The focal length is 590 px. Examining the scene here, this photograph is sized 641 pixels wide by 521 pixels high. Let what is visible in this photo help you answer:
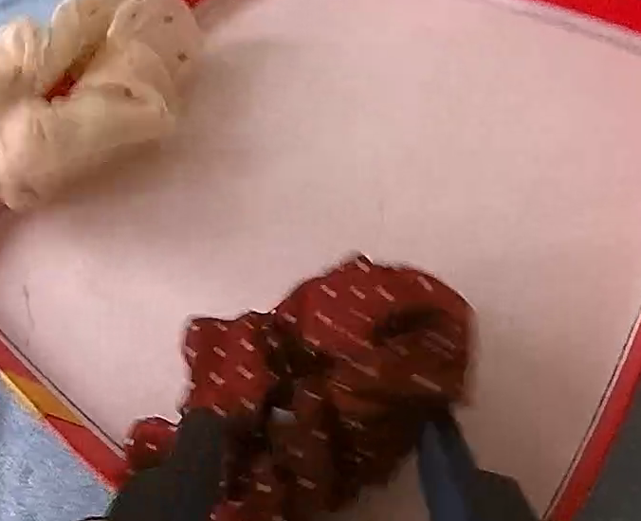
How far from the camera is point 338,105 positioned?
0.226 meters

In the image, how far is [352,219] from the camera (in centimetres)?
19.3

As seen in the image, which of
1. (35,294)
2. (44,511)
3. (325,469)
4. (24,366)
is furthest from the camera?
(35,294)

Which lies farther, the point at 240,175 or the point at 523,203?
the point at 240,175

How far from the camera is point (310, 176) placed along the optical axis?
20.8cm

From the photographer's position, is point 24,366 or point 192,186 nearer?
point 24,366

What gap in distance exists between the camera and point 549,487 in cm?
13.5

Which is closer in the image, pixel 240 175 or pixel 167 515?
pixel 167 515

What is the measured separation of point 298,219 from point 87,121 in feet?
0.311

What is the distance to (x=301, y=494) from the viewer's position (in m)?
0.121

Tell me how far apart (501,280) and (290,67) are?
136 mm

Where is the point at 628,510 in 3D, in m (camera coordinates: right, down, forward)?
(0.082, 0.066, 0.129)

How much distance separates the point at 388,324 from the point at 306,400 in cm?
2.5

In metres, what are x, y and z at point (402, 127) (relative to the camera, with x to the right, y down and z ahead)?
(0.031, -0.050, 0.213)

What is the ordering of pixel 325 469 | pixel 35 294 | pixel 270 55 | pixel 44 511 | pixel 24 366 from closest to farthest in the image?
pixel 325 469 < pixel 44 511 < pixel 24 366 < pixel 35 294 < pixel 270 55

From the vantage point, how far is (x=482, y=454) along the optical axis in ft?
0.473

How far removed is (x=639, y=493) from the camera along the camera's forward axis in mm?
131

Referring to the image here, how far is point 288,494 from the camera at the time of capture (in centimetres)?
12.0

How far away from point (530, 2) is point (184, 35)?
0.161m

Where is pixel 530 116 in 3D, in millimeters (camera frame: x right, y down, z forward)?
(79, -54, 205)

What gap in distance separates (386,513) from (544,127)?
14.6 centimetres

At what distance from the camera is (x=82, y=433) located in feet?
0.507
